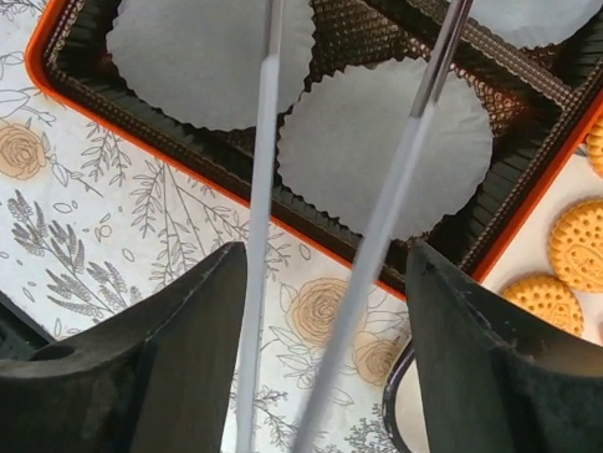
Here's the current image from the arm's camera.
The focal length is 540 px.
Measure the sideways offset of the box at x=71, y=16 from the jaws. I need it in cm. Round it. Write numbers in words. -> left: ten centimetres
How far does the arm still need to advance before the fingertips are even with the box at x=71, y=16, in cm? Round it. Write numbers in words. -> ten centimetres
